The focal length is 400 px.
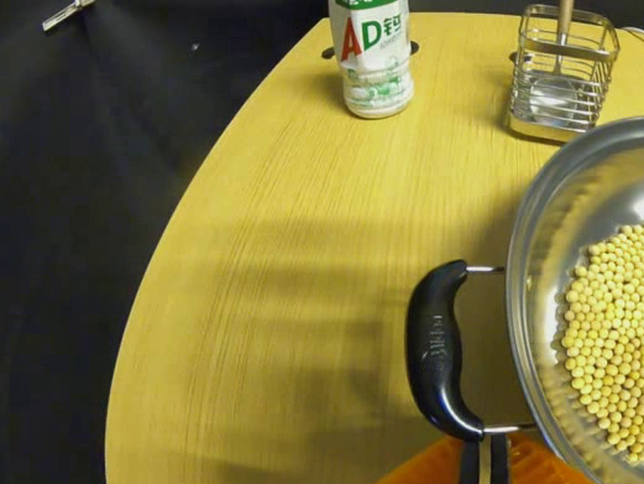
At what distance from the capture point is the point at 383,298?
22.9 cm

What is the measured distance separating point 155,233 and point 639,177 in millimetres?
676

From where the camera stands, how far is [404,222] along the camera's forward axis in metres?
0.259

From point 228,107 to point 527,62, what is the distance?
23.25 inches

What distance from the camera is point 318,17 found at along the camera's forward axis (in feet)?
1.832

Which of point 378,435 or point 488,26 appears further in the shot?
point 488,26

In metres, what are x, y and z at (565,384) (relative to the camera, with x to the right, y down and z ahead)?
(0.117, 0.085, 0.160)

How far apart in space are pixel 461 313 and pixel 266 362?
0.120m

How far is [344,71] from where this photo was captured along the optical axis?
1.005 feet

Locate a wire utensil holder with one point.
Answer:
[563,73]

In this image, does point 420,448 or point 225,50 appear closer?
point 420,448

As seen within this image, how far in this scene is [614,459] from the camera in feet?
0.412

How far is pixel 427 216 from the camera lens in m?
0.257

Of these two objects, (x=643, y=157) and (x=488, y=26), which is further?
(x=488, y=26)

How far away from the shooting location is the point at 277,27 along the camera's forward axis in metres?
0.581

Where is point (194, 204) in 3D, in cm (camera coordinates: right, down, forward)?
(-11.0, -3.4, 32.1)

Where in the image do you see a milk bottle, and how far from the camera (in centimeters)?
(371, 22), 25.8 centimeters

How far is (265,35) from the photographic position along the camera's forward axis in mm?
596

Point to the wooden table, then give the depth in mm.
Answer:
[276,296], 250 mm

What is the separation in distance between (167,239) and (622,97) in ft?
1.469
